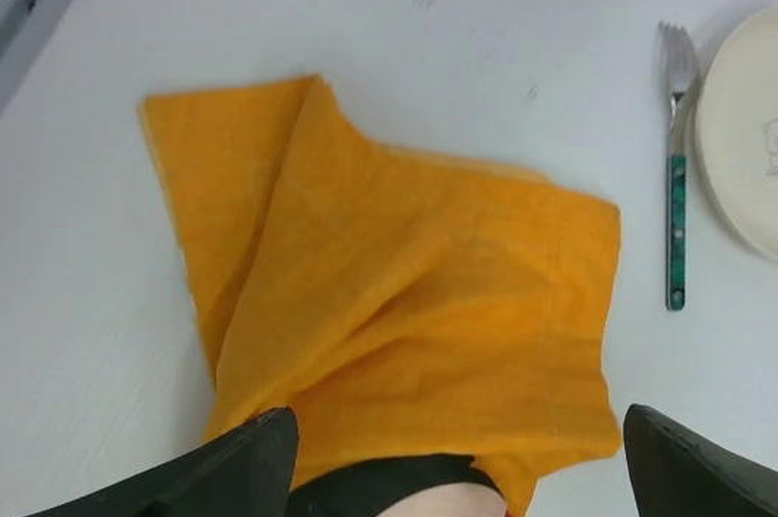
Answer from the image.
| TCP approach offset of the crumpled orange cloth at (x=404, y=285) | 0.15 metres |
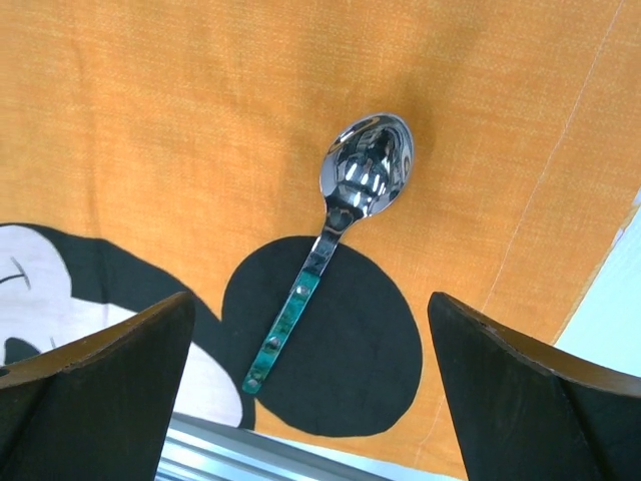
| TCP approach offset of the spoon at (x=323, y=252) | 0.06 metres |
